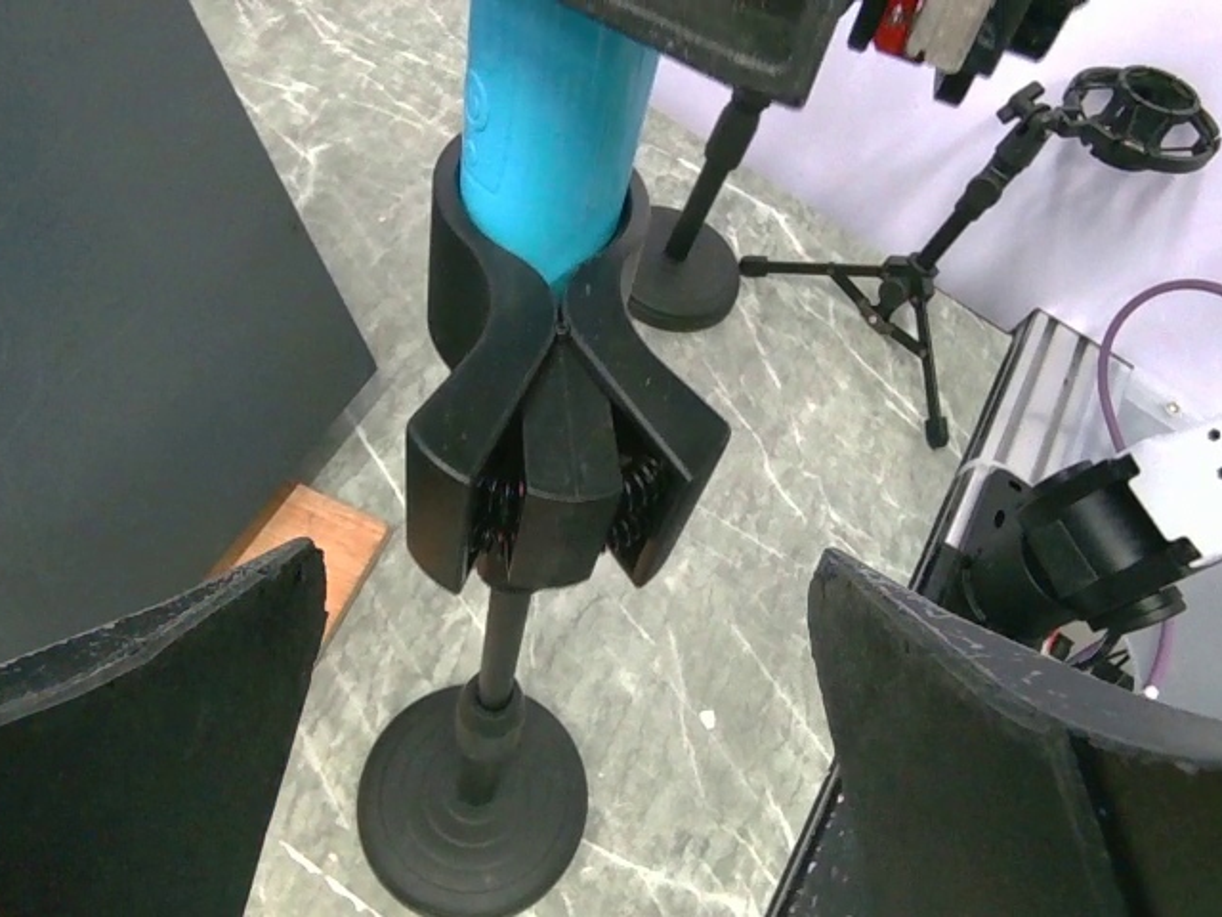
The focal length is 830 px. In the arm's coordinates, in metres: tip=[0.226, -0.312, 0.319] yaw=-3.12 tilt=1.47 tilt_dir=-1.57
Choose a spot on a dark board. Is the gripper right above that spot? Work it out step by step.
Dark board: pixel (81, 358)
Going straight down, the gripper lands at: (565, 560)
Gap right in the image: about -0.166 m
Gap up in the image: about 0.140 m
Image right, in the arm's axes = (cos(yaw), sin(yaw)) = (cos(-3.12), sin(-3.12)) = (-1.000, -0.022)
Image up, in the arm's axes = (-sin(yaw), cos(yaw)) = (0.022, -1.000)
Move = gap right * image right + gap up * image up = -0.166 * (-1.000, -0.022) + 0.140 * (0.022, -1.000) = (0.169, -0.136) m
Target = tip + move = (0.226, -0.312) + (0.169, -0.136) = (0.395, -0.448) m
Length of the move = sqrt(0.169^2 + (-0.136)^2) = 0.217 m
Lined up (within 0.02 m)? 0.217 >= 0.02, so no
